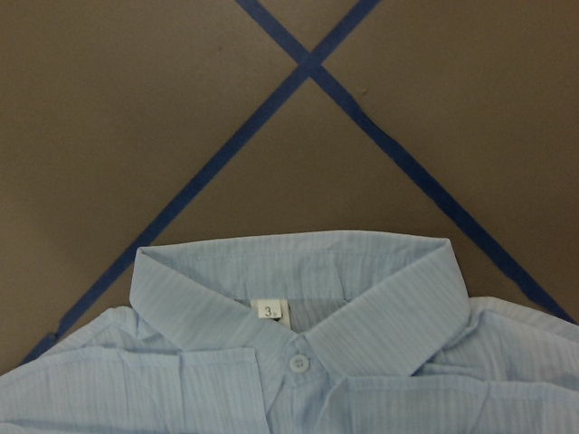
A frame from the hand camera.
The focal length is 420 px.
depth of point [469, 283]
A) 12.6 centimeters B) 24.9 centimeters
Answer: B
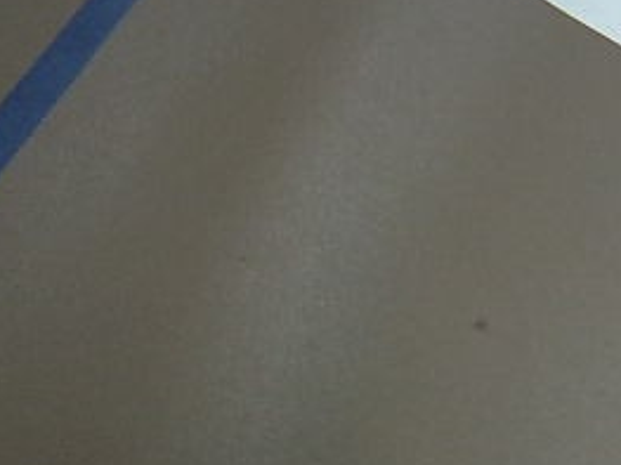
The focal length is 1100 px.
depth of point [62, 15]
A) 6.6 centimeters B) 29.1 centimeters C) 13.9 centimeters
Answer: B
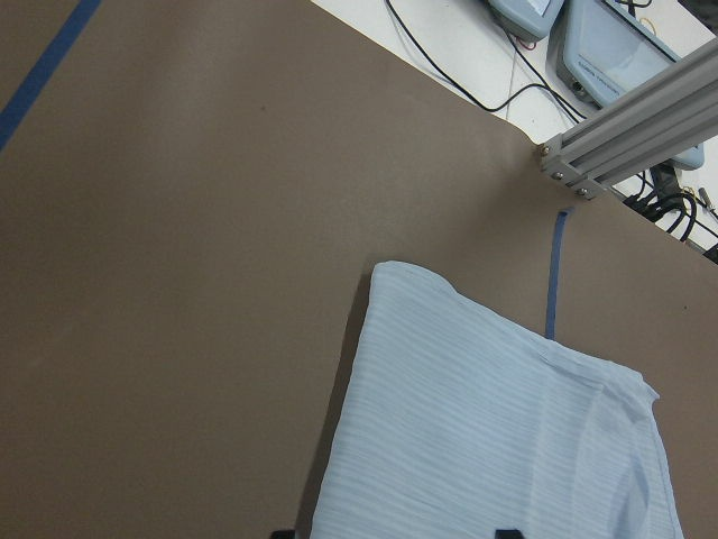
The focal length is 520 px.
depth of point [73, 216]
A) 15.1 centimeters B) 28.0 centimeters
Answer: B
